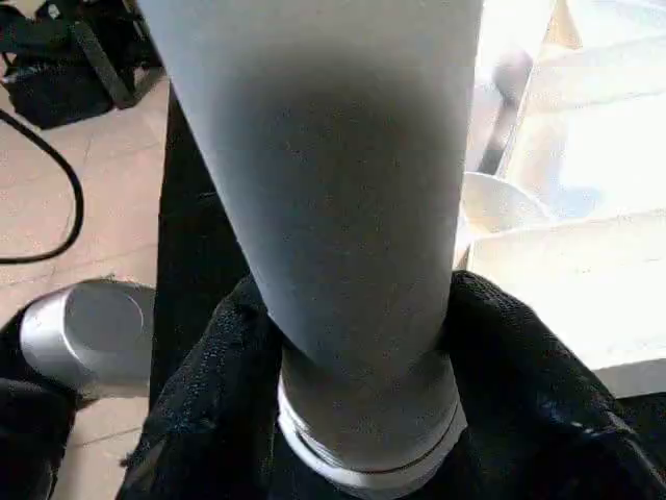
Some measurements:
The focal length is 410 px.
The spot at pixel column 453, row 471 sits 166 millimetres from the camera.
